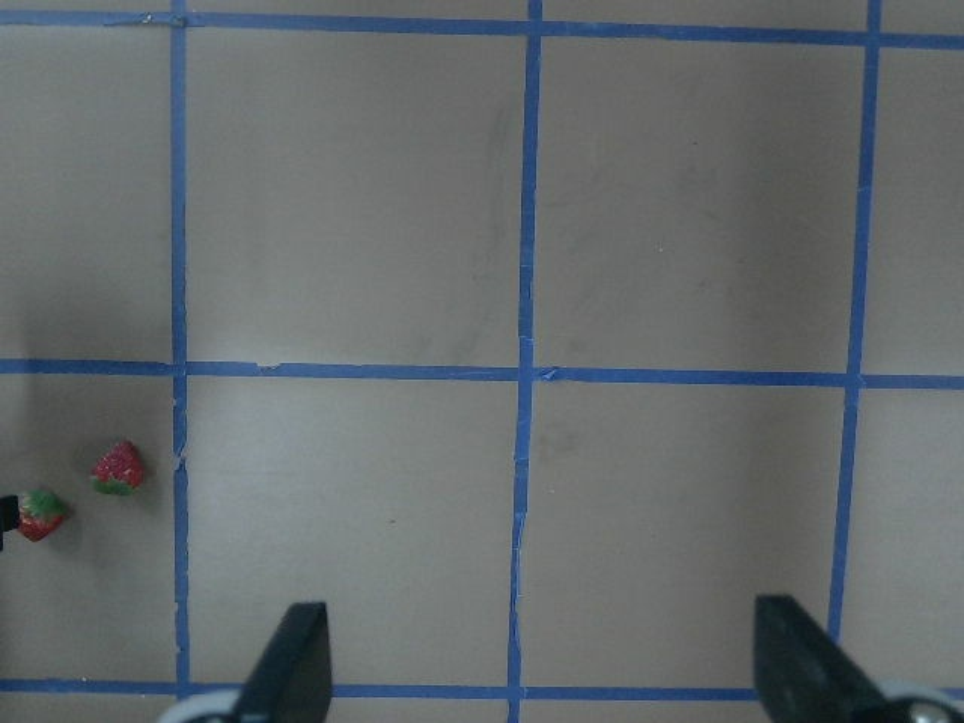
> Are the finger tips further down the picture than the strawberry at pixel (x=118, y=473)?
yes
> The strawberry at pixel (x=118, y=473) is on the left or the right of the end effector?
left
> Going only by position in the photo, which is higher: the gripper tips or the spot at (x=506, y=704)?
the gripper tips
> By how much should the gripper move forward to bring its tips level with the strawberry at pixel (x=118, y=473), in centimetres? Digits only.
30.6
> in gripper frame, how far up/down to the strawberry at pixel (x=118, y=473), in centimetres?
4.9 down
